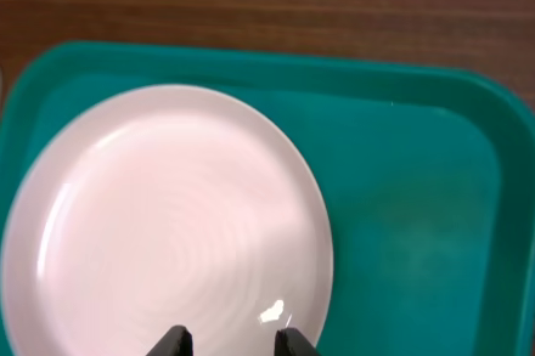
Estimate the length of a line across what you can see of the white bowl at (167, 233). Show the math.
Physical span ~ 18.4 cm
Edges: (2, 252), (331, 257)
Span in the image = sqrt((331 - 2)**2 + (257 - 252)**2) = 329 px
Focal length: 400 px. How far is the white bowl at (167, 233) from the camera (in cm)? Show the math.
Depth = focal length * physical span / span in the image = 400 * 18.4 / 329 = 22.4 cm
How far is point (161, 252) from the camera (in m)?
0.22
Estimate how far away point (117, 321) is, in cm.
22.0
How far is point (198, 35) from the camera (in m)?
0.24
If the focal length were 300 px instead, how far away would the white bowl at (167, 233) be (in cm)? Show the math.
Depth = focal length * physical span / span in the image = 300 * 18.4 / 329 = 16.8 cm
